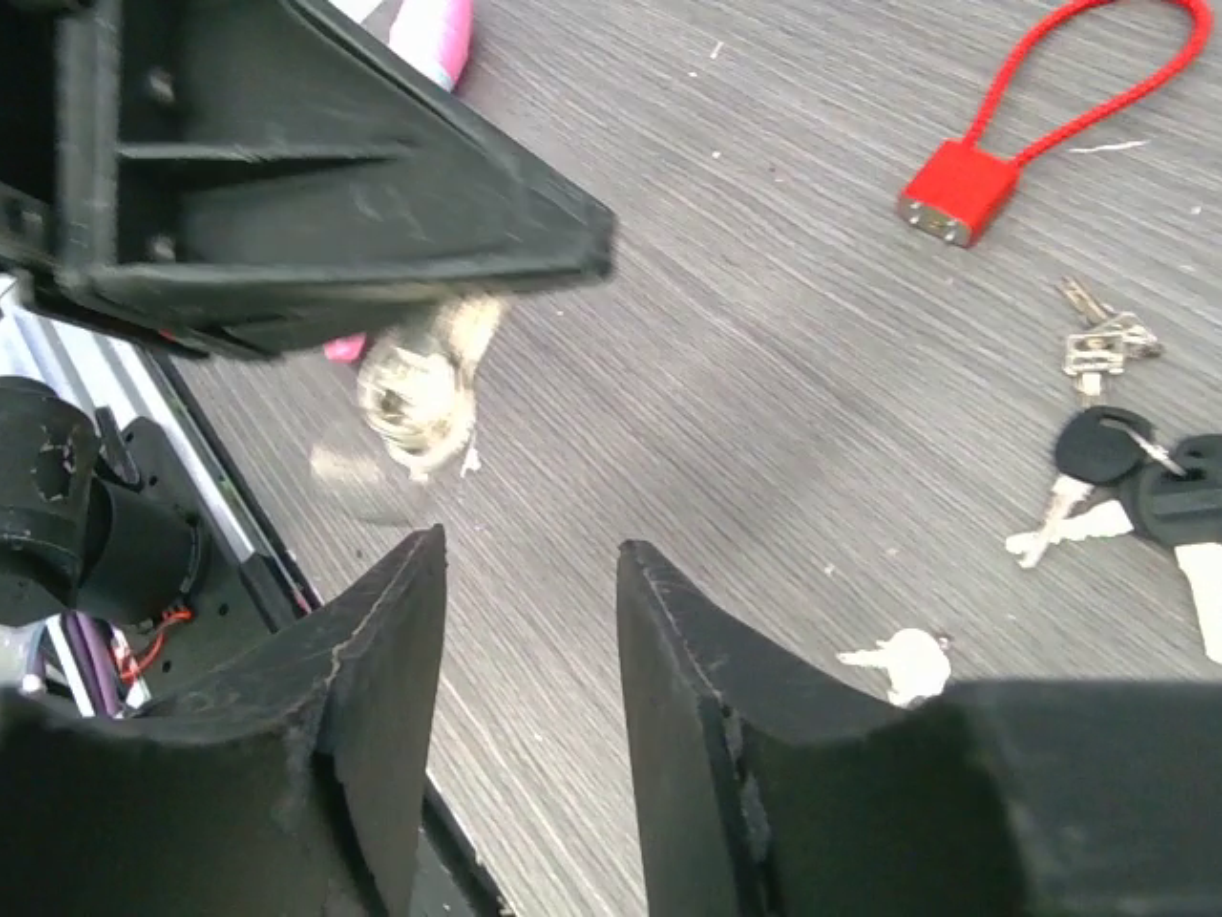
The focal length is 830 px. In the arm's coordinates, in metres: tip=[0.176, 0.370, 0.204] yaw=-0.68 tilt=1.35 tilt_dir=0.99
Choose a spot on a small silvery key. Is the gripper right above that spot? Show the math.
Small silvery key: pixel (419, 392)
Where the gripper would land: (737, 708)
Offset right in the picture ≈ -0.008 m
Offset up in the picture ≈ 0.023 m
Picture right, in the arm's axes = (cos(yaw), sin(yaw)) = (cos(-0.68), sin(-0.68)) = (0.778, -0.629)
Picture up, in the arm's axes = (-sin(yaw), cos(yaw)) = (0.629, 0.778)
Move = offset right * picture right + offset up * picture up = -0.008 * (0.778, -0.629) + 0.023 * (0.629, 0.778) = (0.008, 0.023) m
New position = tip + move = (0.176, 0.370) + (0.008, 0.023) = (0.184, 0.393) m
Length of the move = sqrt(0.008^2 + 0.023^2) = 0.024 m
Lined up (within 0.02 m)? 0.024 >= 0.02, so no
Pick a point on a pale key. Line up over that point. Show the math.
Pale key: pixel (909, 661)
Where the gripper would land: (737, 708)
Offset right in the picture ≈ 0.061 m
Offset up in the picture ≈ 0.012 m
Picture right, in the arm's axes = (cos(yaw), sin(yaw)) = (cos(-0.68), sin(-0.68)) = (0.778, -0.629)
Picture up, in the arm's axes = (-sin(yaw), cos(yaw)) = (0.629, 0.778)
Move = offset right * picture right + offset up * picture up = 0.061 * (0.778, -0.629) + 0.012 * (0.629, 0.778) = (0.055, -0.029) m
New position = tip + move = (0.176, 0.370) + (0.055, -0.029) = (0.231, 0.341) m
Length of the move = sqrt(0.055^2 + (-0.029)^2) = 0.062 m
Lined up before the move (within 0.02 m)? 0.062 >= 0.02, so no
